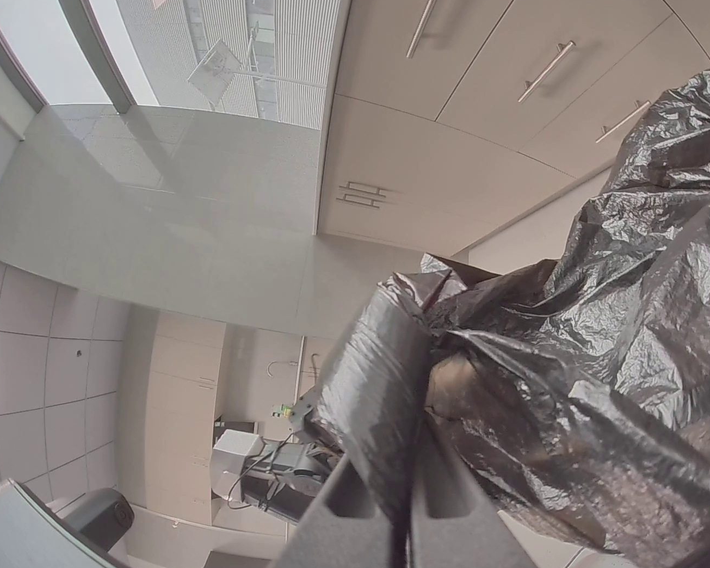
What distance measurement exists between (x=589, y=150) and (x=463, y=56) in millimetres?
398

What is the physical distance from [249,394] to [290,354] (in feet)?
1.77

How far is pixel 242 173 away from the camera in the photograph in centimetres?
120.9

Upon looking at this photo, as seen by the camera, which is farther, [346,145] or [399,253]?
[399,253]

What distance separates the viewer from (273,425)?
247.0cm

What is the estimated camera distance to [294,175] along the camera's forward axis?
1263mm

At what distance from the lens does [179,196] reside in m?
1.12

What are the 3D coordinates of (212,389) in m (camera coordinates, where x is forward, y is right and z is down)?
(2.298, -1.259, 0.926)

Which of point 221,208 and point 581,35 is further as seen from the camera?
point 221,208

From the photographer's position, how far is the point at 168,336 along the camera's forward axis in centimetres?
231.5

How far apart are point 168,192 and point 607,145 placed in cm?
157.9

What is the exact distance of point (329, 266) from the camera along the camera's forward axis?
121.5cm

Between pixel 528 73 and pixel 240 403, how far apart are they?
115.21 inches

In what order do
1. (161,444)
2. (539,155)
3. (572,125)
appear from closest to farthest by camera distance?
(572,125) → (539,155) → (161,444)

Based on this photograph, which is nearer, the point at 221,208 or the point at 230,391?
the point at 221,208

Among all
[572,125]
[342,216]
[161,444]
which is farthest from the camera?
[161,444]

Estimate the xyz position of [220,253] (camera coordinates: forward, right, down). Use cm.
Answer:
(112.4, -56.5, -12.0)

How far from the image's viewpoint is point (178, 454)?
83.34 inches

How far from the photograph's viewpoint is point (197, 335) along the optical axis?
93.41 inches

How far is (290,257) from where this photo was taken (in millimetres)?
1187

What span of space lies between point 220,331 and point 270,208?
1646mm

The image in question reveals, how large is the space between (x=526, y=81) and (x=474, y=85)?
0.10 meters

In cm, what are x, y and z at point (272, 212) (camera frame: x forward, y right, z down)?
(120.8, -36.8, -31.0)
